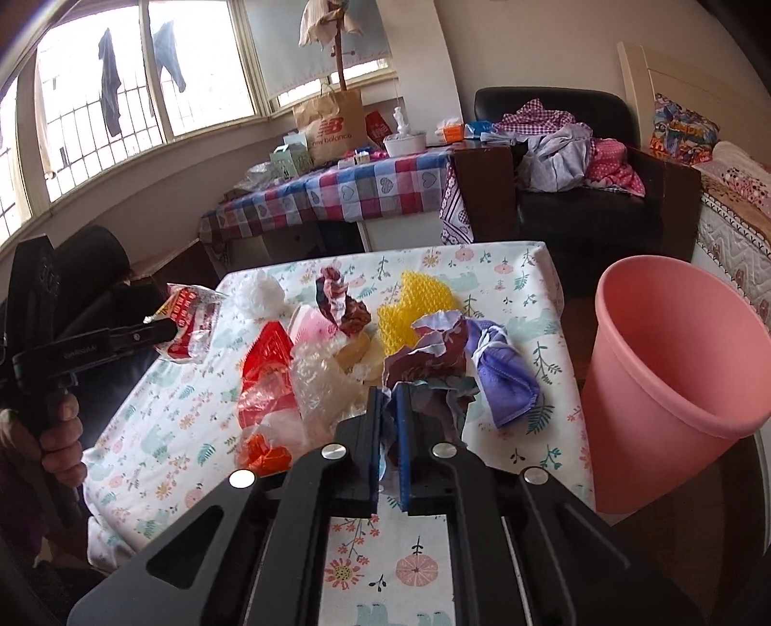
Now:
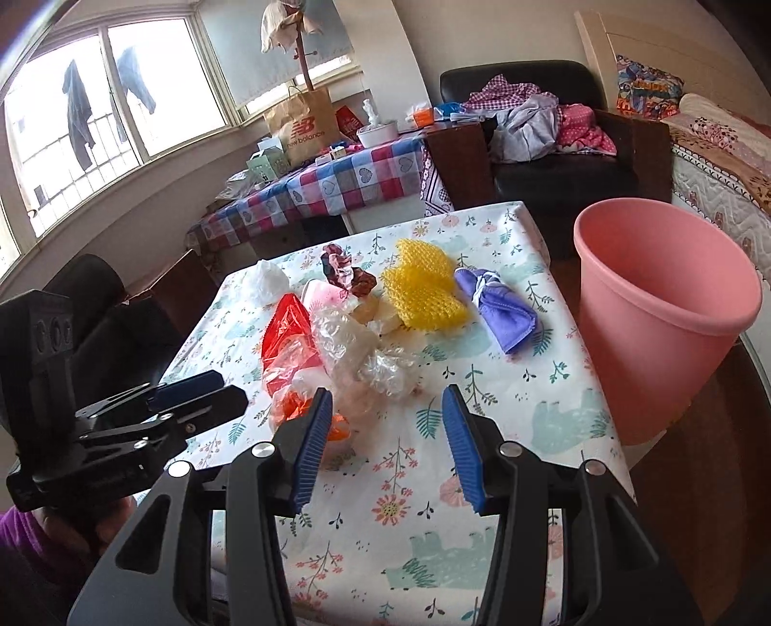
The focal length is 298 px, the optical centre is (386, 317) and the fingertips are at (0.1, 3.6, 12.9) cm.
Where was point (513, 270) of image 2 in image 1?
[523, 325]
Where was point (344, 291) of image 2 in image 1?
[333, 326]
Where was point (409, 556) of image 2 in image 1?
[353, 622]
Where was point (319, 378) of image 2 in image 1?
[290, 424]
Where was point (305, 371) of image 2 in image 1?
[276, 415]
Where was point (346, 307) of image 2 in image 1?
[332, 346]
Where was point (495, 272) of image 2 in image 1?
[502, 327]
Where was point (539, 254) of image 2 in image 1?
[554, 308]
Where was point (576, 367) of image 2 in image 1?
[570, 456]
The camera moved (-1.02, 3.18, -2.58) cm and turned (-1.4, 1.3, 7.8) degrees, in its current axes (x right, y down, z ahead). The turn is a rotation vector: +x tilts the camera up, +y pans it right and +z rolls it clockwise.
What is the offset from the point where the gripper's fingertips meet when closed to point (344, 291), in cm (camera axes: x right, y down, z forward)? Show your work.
Same point in image 1: (333, 326)
Lens distortion: small
Corrected for the turn = (333, 326) rotated by (1.4, -1.3, -7.8) degrees = (327, 326)
Parallax in y = 326 - 291 = 35 px
Pixels from centre = 326 - 317 = 9 px
Depth = (focal length * move down - pixels from centre * move ahead) / parallax = (298 * 3.18 - 9 * (-2.58)) / 35 = (947.64 - (-23.22)) / 35 = 970.86 / 35 = 27.7 cm
Right of the camera = (x - centre x) * depth / focal length = (344 - 386) * 27.7 / 298 = -3.9 cm
Down from the camera = (y - centre y) * depth / focal length = (291 - 317) * 27.7 / 298 = -2.4 cm
Offset = (right, down, depth) - fingertips = (-3.9, -2.4, 27.7) - (0.1, 3.6, 12.9) = (-4.0, -6.0, 14.8) cm
Between the fingers? no
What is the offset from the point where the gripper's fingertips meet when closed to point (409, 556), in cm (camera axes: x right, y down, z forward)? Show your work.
Same point in image 1: (353, 622)
Lens distortion: too large to triangulate
Depth ≈ 12.4 cm
Right of the camera ≈ 1.3 cm
Down from the camera ≈ 13.2 cm
Offset = (right, down, depth) - fingertips = (1.3, 13.2, 12.4) - (0.1, 3.6, 12.9) = (1.2, 9.6, -0.5) cm
Between the fingers? no
